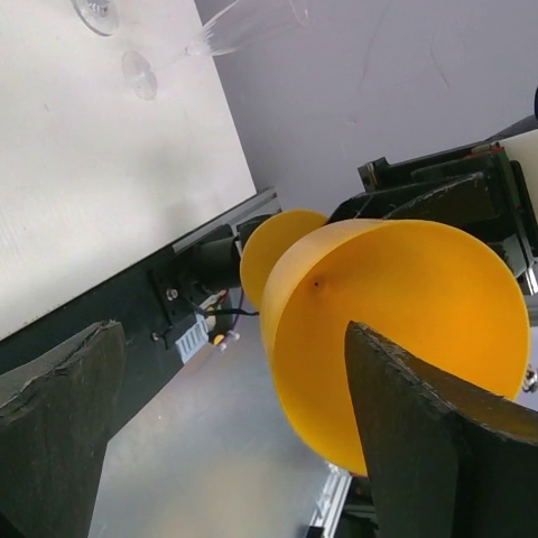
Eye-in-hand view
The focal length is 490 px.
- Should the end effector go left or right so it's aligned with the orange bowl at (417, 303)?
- Right.
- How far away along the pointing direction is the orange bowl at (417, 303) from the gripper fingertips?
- Approx. 0.028 m.
